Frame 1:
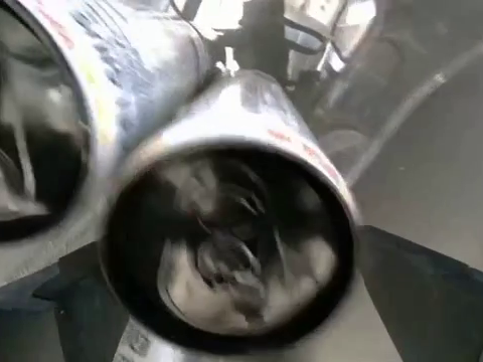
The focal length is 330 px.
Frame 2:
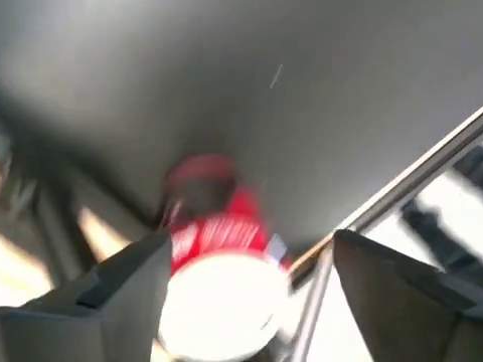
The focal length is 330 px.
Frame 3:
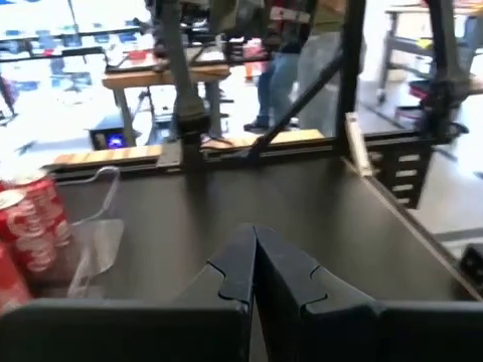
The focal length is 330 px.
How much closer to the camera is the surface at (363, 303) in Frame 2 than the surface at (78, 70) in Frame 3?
364.0 cm
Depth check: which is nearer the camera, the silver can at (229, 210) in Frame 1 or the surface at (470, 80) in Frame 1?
The silver can at (229, 210) in Frame 1
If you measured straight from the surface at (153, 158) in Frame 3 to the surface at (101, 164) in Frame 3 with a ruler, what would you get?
14.3 cm
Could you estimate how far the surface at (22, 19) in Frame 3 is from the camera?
344.7 cm
